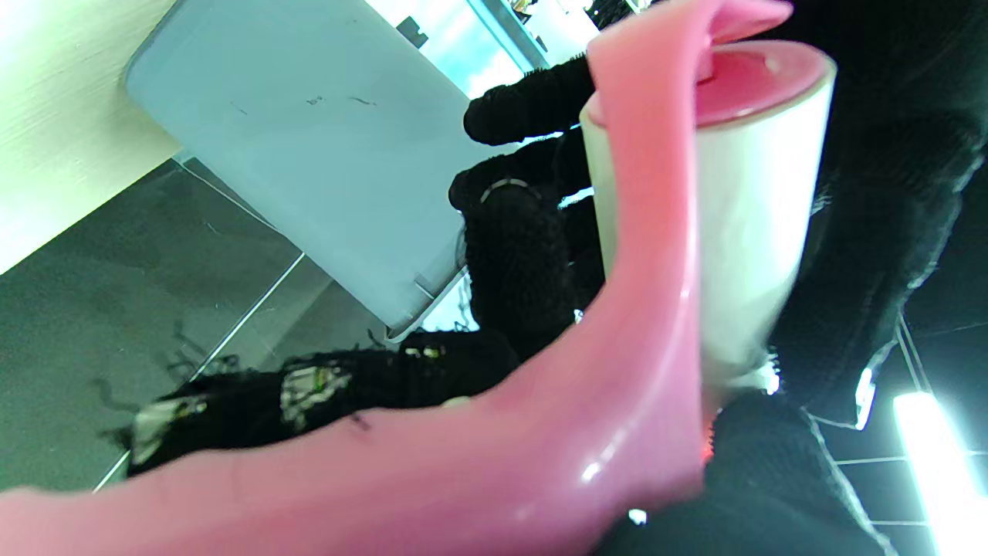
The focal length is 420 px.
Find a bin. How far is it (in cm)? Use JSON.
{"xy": [309, 154], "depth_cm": 28.5}
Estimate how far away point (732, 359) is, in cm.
10.3
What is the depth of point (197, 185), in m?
0.480
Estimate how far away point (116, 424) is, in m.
0.362
